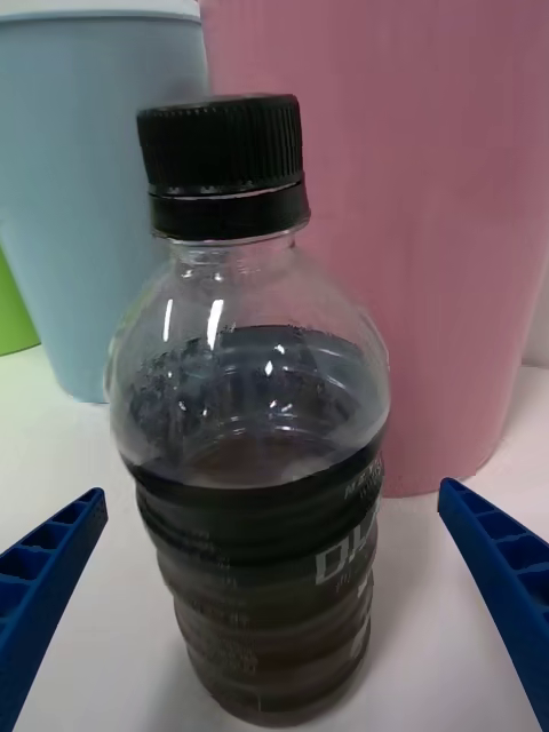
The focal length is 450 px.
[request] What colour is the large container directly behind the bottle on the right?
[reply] It is pink.
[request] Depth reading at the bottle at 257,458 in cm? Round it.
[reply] 9 cm
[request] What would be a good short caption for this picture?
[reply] Bottle of dark liquid between gripper fingers
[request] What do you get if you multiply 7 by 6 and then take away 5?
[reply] Thirty-seven
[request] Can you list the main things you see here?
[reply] A bottle, coloured containers, blue gripper fingers
